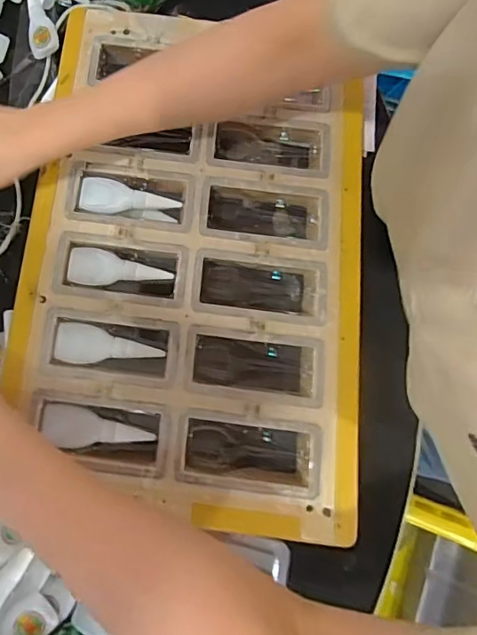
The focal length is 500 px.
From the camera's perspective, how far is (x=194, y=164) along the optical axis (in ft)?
1.324

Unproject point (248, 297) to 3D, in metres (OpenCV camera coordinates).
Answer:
(0.003, -0.022, 0.420)

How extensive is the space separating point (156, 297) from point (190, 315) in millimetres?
31

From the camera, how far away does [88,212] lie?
15.42 inches

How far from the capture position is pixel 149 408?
0.399 metres

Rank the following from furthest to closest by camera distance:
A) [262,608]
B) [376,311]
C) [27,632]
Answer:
[376,311] > [27,632] > [262,608]

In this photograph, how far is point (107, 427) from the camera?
398 mm

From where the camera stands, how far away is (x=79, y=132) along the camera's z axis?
12.59 inches

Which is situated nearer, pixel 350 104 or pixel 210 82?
pixel 210 82

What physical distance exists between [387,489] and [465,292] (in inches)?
10.25

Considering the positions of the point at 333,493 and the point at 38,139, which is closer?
the point at 38,139

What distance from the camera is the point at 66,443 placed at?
0.387m

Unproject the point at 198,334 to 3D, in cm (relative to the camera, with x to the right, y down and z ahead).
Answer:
(-3.6, 0.8, 40.5)

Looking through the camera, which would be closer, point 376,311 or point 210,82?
point 210,82

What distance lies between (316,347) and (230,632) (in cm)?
19.6

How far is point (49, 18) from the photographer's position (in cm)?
40.6

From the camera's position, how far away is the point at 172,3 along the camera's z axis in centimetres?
44.3

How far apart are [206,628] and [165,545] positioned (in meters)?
0.040

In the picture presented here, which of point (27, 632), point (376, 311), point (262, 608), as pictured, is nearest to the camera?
point (262, 608)

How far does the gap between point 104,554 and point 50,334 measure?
0.524ft

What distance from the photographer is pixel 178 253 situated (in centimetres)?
40.4

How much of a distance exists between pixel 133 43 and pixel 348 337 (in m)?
0.310

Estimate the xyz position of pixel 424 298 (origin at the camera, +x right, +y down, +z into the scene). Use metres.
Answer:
(0.095, -0.016, 0.294)
